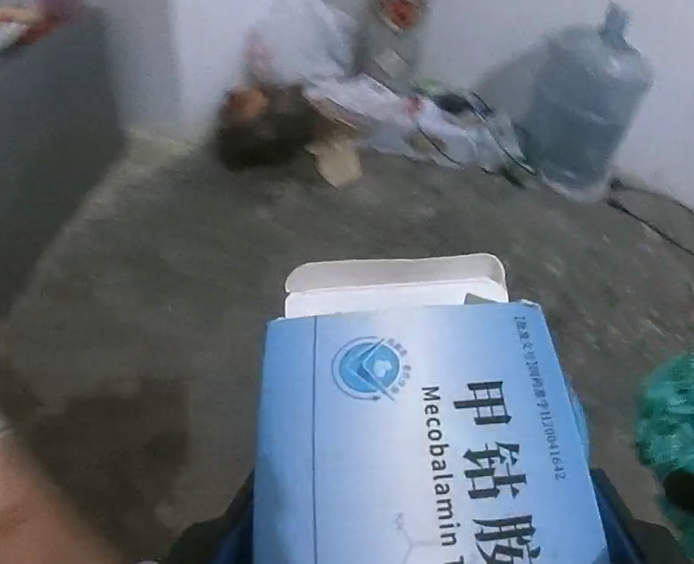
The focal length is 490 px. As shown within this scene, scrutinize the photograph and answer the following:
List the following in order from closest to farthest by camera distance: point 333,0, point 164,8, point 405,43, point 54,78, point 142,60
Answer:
point 54,78 → point 164,8 → point 142,60 → point 405,43 → point 333,0

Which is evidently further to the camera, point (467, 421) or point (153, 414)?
point (153, 414)

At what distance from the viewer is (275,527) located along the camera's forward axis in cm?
7.9

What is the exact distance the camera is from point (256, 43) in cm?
108.6

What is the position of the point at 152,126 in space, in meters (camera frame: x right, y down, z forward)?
(-0.482, -0.392, 1.090)

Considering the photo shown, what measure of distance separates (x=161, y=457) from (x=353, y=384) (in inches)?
24.41

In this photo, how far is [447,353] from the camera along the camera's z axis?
0.332 ft

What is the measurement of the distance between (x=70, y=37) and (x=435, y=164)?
0.851 meters

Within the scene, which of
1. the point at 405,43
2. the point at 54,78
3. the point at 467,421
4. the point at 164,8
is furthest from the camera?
the point at 405,43

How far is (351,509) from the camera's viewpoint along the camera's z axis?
80mm

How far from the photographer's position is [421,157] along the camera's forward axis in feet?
3.590

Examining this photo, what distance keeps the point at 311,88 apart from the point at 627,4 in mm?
769

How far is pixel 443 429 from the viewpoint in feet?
0.292

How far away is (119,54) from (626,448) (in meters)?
1.316

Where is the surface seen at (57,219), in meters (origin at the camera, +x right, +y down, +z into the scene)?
(-0.598, -0.148, 0.869)

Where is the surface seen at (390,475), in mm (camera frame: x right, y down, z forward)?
(8, 35, 84)

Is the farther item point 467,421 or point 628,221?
point 628,221

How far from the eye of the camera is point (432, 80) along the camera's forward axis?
1.230m

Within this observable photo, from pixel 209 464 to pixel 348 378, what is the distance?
23.41 inches

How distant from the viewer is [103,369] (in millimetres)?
700

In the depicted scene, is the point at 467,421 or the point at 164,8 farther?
the point at 164,8

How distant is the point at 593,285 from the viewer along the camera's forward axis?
2.906 ft

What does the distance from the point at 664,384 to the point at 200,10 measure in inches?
42.96
